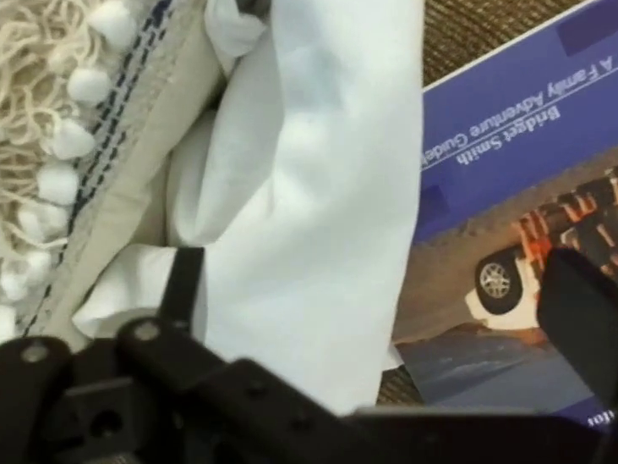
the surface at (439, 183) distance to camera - 25 centimetres.
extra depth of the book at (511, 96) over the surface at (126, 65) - 6 centimetres.
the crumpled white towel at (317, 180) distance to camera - 17 centimetres.
